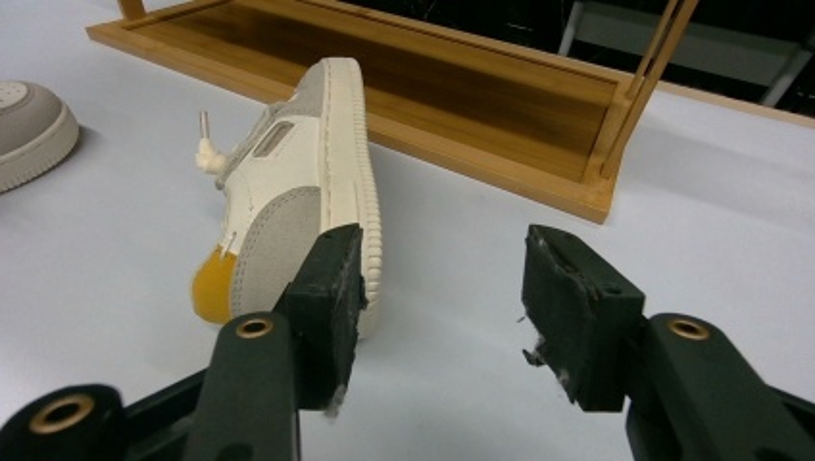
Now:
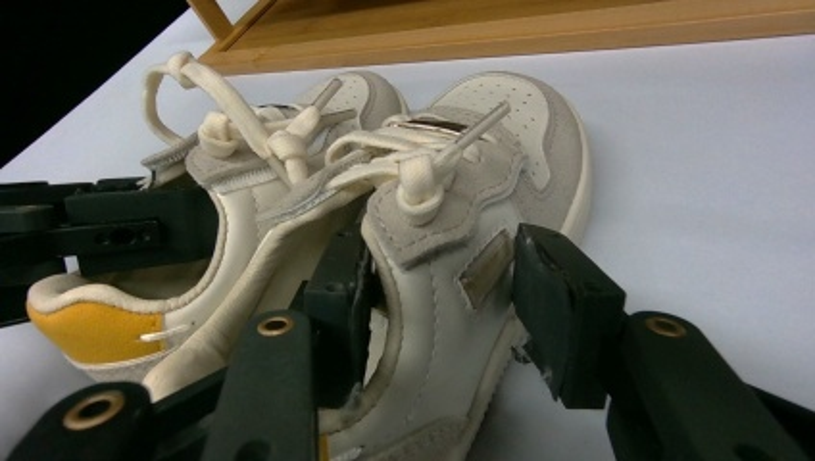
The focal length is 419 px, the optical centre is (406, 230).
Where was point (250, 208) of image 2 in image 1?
moved
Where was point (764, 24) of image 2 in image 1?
[462, 167]
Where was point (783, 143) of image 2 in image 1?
[427, 233]
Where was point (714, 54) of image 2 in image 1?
[434, 174]
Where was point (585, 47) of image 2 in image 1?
[373, 141]
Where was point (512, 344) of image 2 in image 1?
hidden
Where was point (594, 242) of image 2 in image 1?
hidden
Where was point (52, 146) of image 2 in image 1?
out of view
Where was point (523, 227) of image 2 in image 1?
hidden
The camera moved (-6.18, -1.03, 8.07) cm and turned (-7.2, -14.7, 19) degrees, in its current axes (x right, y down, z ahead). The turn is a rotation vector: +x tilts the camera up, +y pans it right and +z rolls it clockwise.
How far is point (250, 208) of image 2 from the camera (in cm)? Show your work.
Match in image 1: it moved, so can't triangulate
Estimated depth ≈ 12.0 cm
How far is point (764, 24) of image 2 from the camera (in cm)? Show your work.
Match in image 1: (462, 167)
Lens distortion: small
Without the rotation = (462, 167) rotated by (7.2, 14.7, -19) degrees = (544, 71)
Shift in x = 544 - 764 = -220 px
Pixels from centre = 544 - 406 = 138 px
Depth = (focal length · move right - pixels from centre · move ahead) / shift = (419 · (-6.18) - 138 · 8.07) / (-220) = (-2589.42 - 1113.66) / (-220) = -3703.08 / (-220) = 16.8 cm
